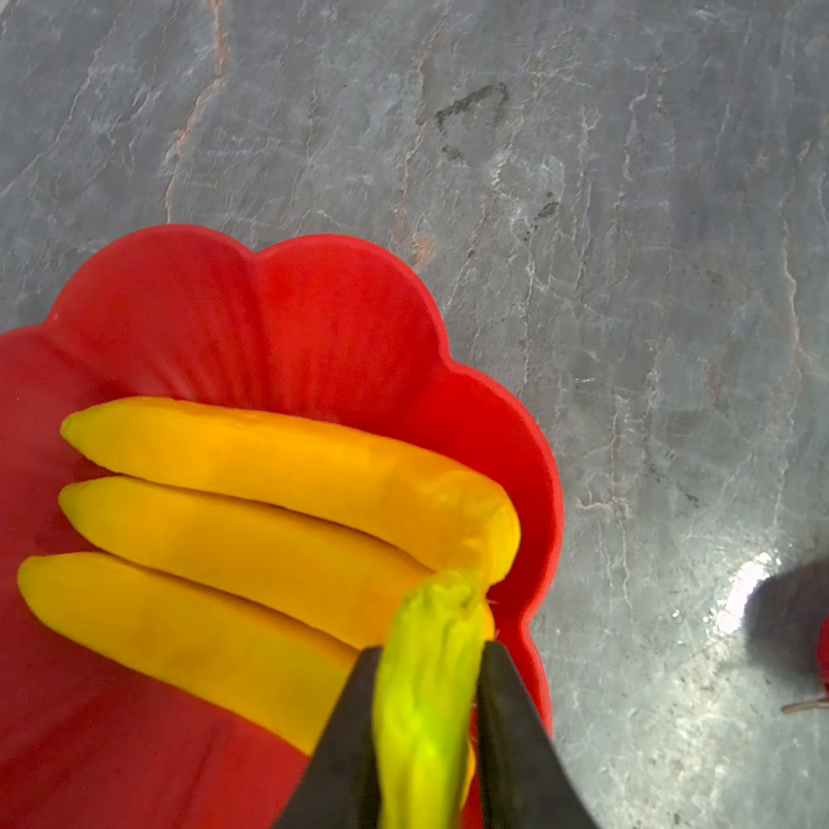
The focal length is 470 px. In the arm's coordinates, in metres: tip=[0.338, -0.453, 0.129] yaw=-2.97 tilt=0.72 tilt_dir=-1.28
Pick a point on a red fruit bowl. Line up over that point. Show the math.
Red fruit bowl: at (254, 308)
Spot straight below the gripper: (415, 677)
Offset right in the picture ≈ -0.074 m
Offset up in the picture ≈ 0.112 m
Picture right, in the arm's axes = (cos(yaw), sin(yaw)) = (cos(-2.97), sin(-2.97)) = (-0.985, -0.171)
Picture up, in the arm's axes = (-sin(yaw), cos(yaw)) = (0.171, -0.985)
Move = offset right · picture right + offset up · picture up = -0.074 · (-0.985, -0.171) + 0.112 · (0.171, -0.985) = (0.092, -0.098) m
Target = tip + move = (0.338, -0.453) + (0.092, -0.098) = (0.430, -0.551) m
Length of the move = √(0.092² + (-0.098)²) = 0.134 m
Already lined up (within 0.02 m)? 0.134 ≥ 0.02, so no
